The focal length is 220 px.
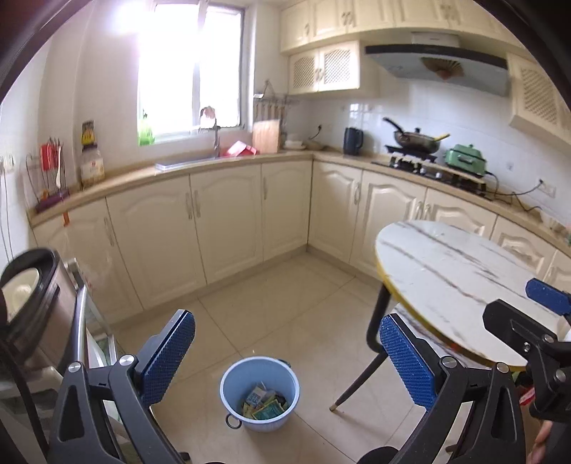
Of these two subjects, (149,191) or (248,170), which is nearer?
(149,191)

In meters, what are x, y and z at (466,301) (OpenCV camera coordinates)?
(0.290, 0.090, 0.277)

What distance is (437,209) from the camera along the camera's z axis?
990 millimetres

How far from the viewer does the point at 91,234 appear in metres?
0.748

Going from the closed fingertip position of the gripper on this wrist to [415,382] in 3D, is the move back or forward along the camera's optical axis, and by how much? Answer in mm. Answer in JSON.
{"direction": "back", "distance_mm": 63}

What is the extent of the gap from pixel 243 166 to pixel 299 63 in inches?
51.64

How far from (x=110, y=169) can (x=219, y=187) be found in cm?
84.0

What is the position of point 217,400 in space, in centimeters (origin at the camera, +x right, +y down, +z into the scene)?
(-28.7, 63.8, 75.4)

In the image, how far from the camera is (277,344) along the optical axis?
106.4cm

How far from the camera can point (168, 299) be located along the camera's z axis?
115.6cm

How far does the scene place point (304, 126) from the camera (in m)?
2.045

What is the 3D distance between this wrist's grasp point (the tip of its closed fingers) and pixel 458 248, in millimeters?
517

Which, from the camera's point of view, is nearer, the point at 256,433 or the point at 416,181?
the point at 256,433

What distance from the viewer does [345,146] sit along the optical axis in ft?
5.681

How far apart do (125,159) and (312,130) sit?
1723 millimetres

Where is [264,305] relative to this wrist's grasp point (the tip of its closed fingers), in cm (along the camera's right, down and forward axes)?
(-13.0, 31.8, 118.9)

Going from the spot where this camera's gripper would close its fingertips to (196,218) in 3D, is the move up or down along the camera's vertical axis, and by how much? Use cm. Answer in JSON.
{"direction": "up", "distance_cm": 17.6}

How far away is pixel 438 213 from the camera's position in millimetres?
993

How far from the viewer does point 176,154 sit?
1.394 metres

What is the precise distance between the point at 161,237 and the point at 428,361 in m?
1.172

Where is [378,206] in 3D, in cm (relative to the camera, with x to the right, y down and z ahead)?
(54.6, -23.3, 127.2)

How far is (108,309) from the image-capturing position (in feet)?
2.945

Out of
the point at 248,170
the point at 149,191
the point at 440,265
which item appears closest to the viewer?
the point at 440,265

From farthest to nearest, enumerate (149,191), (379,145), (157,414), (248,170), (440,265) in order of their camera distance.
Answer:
1. (379,145)
2. (248,170)
3. (149,191)
4. (157,414)
5. (440,265)

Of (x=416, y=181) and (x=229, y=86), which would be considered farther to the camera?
(x=229, y=86)

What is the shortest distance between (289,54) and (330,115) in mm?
738

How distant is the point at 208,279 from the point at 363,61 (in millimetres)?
1884
